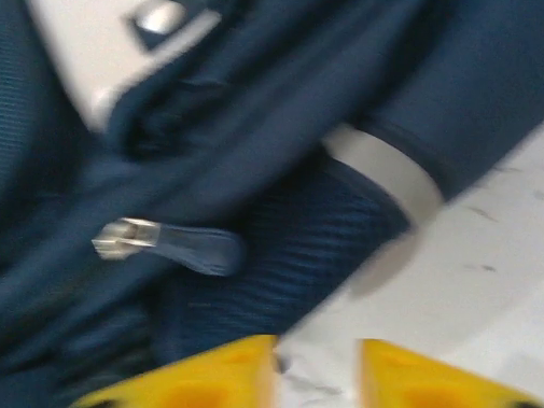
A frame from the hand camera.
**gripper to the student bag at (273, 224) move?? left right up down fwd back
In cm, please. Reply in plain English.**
That's 1.4 centimetres left, 1.2 centimetres up and 4.1 centimetres forward.

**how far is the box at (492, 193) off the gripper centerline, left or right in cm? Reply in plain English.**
No box in view, so I can't say.

